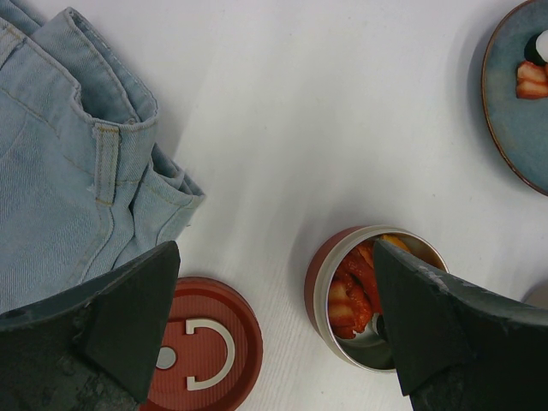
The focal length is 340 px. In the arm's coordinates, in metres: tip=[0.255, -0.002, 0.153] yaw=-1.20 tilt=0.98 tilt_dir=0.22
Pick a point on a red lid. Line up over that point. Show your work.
Red lid: pixel (210, 359)
Spot straight below the gripper: (241, 240)
Offset right in the image ≈ -0.026 m
Offset up in the image ≈ -0.092 m
Image right, in the arm's axes = (cos(yaw), sin(yaw)) = (cos(-1.20), sin(-1.20)) = (0.362, -0.932)
Image up, in the arm's axes = (-sin(yaw), cos(yaw)) = (0.932, 0.362)
Move = offset right × image right + offset up × image up = -0.026 × (0.362, -0.932) + (-0.092) × (0.932, 0.362) = (-0.095, -0.009) m
Target = tip + move = (0.255, -0.002) + (-0.095, -0.009) = (0.160, -0.011) m
Length of the move = √((-0.095)² + (-0.009)²) = 0.095 m
Lined up already (within 0.02 m)? 0.095 ≥ 0.02, so no
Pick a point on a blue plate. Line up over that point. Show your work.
Blue plate: pixel (516, 120)
Spot straight below the gripper: (241, 240)
Offset right in the image ≈ 0.285 m
Offset up in the image ≈ 0.121 m
Image right, in the arm's axes = (cos(yaw), sin(yaw)) = (cos(-1.20), sin(-1.20)) = (0.362, -0.932)
Image up, in the arm's axes = (-sin(yaw), cos(yaw)) = (0.932, 0.362)
Move = offset right × image right + offset up × image up = 0.285 × (0.362, -0.932) + 0.121 × (0.932, 0.362) = (0.216, -0.222) m
Target = tip + move = (0.255, -0.002) + (0.216, -0.222) = (0.471, -0.224) m
Length of the move = √(0.216² + (-0.222)²) = 0.310 m
Lined up already (within 0.02 m)? 0.310 ≥ 0.02, so no
